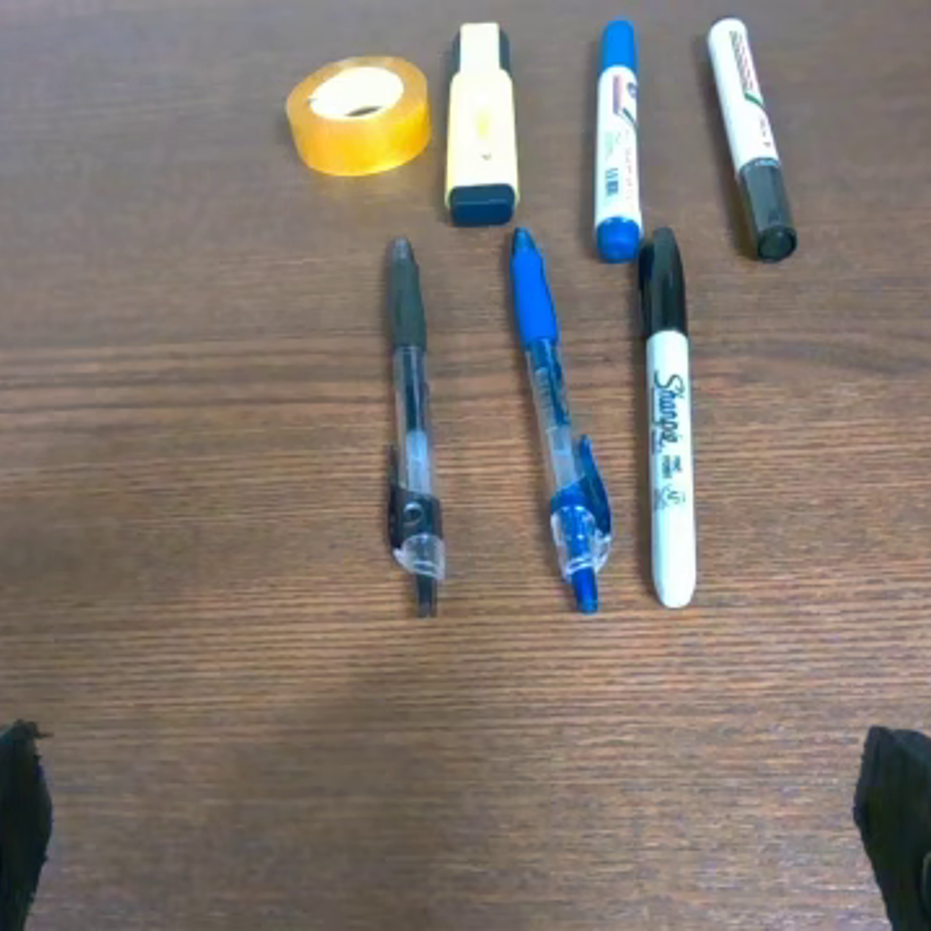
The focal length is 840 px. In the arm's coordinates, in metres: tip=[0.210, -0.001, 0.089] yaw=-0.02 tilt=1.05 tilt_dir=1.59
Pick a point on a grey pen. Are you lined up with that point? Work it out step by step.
Grey pen: pixel (409, 425)
Spot straight below the gripper: (495, 907)
Gap right in the picture ≈ -0.022 m
Gap up in the picture ≈ 0.125 m
Picture right, in the arm's axes = (cos(yaw), sin(yaw)) = (cos(-0.02), sin(-0.02)) = (1.000, -0.020)
Picture up, in the arm's axes = (-sin(yaw), cos(yaw)) = (0.020, 1.000)
Move = gap right · picture right + gap up · picture up = -0.022 · (1.000, -0.020) + 0.125 · (0.020, 1.000) = (-0.019, 0.125) m
New position = tip + move = (0.210, -0.001) + (-0.019, 0.125) = (0.191, 0.124) m
Distance to move = √((-0.019)² + 0.125²) = 0.126 m
Lined up (within 0.02 m)? 0.126 ≥ 0.02, so no
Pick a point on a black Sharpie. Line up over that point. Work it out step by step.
Black Sharpie: pixel (668, 412)
Spot straight below the gripper: (495, 907)
Gap right in the picture ≈ 0.051 m
Gap up in the picture ≈ 0.122 m
Picture right, in the arm's axes = (cos(yaw), sin(yaw)) = (cos(-0.02), sin(-0.02)) = (1.000, -0.020)
Picture up, in the arm's axes = (-sin(yaw), cos(yaw)) = (0.020, 1.000)
Move = gap right · picture right + gap up · picture up = 0.051 · (1.000, -0.020) + 0.122 · (0.020, 1.000) = (0.053, 0.121) m
New position = tip + move = (0.210, -0.001) + (0.053, 0.121) = (0.263, 0.120) m
Distance to move = √(0.053² + 0.121²) = 0.132 m
Lined up before moving (within 0.02 m)? 0.132 ≥ 0.02, so no
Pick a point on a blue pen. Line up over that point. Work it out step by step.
Blue pen: pixel (552, 412)
Spot straight below the gripper: (495, 907)
Gap right in the picture ≈ 0.018 m
Gap up in the picture ≈ 0.125 m
Picture right, in the arm's axes = (cos(yaw), sin(yaw)) = (cos(-0.02), sin(-0.02)) = (1.000, -0.020)
Picture up, in the arm's axes = (-sin(yaw), cos(yaw)) = (0.020, 1.000)
Move = gap right · picture right + gap up · picture up = 0.018 · (1.000, -0.020) + 0.125 · (0.020, 1.000) = (0.020, 0.125) m
New position = tip + move = (0.210, -0.001) + (0.020, 0.125) = (0.230, 0.124) m
Distance to move = √(0.020² + 0.125²) = 0.127 m
Lined up before moving (within 0.02 m)? 0.127 ≥ 0.02, so no
